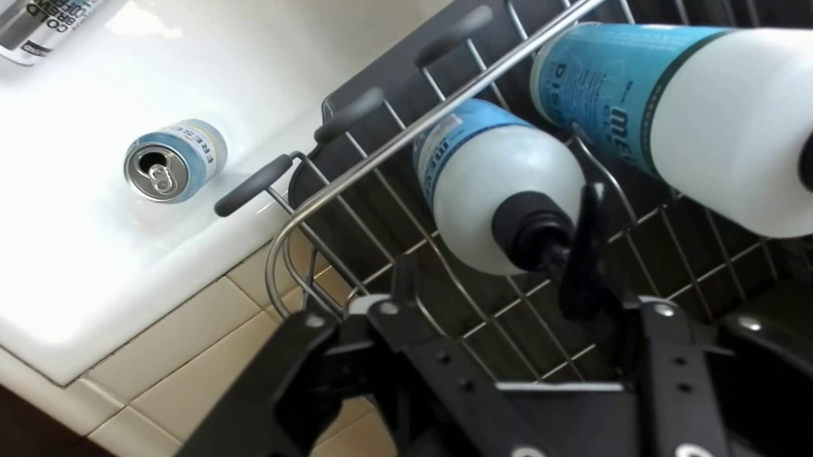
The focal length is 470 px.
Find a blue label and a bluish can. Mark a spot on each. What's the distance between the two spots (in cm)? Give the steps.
Blue label: at (477, 118), depth ~ 22.2 cm
Bluish can: at (174, 159), depth ~ 40.8 cm
Offset in the image plane ~ 23.8 cm
Depth offset = 40.8 - 22.2 = 18.6 cm
Distance = sqrt(offset in the image plane**2 + depth offset**2) = sqrt(23.8**2 + 18.6**2) = 30.2 cm
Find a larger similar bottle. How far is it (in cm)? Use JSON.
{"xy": [711, 120], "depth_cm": 15.6}
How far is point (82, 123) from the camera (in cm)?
48.3
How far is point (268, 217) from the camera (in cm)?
36.2
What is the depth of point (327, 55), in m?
0.502
